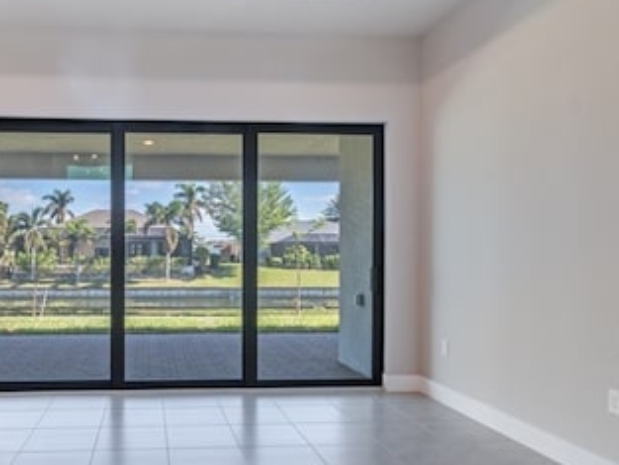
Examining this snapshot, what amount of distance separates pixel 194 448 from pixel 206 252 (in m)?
1.83

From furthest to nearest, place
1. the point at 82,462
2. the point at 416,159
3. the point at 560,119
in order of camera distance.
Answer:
the point at 416,159 → the point at 560,119 → the point at 82,462

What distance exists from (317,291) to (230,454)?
204 cm

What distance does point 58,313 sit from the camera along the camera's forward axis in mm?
4174

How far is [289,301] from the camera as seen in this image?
4.78 m

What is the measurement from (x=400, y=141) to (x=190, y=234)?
1990 mm

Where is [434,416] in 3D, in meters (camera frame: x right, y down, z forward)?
(0.85, 1.35, 4.16)

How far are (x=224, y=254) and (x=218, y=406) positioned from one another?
129cm

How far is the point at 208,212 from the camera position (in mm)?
4541

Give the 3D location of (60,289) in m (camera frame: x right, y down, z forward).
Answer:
(-2.15, 0.50, 4.17)

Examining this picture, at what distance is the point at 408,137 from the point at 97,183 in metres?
2.73

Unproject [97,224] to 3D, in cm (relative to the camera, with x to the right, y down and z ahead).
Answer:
(-183, -7, 426)

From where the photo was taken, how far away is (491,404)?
4.00 metres

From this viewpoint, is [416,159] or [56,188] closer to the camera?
[56,188]

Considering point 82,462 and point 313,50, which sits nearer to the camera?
point 82,462

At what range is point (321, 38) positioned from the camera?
15.4ft

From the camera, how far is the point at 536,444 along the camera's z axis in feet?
11.7

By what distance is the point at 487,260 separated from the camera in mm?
4071

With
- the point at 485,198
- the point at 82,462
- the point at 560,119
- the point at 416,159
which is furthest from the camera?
the point at 416,159

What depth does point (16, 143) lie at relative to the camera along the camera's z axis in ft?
13.3

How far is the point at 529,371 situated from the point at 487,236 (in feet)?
3.04

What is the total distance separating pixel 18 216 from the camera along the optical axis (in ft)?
13.4

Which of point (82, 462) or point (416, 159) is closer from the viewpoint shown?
point (82, 462)
